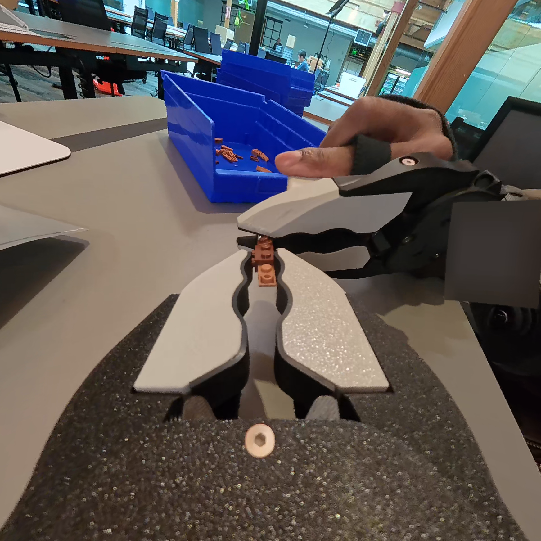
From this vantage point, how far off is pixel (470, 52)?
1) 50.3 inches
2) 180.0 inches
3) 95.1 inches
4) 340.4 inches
1
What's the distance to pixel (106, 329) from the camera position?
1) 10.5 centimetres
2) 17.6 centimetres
2
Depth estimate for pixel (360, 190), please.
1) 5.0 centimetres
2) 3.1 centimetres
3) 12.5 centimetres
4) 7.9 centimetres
3
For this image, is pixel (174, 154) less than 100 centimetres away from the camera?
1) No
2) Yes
2
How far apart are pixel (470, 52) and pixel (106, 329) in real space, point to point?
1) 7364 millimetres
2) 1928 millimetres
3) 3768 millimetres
2
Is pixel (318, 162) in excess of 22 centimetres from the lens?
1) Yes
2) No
2
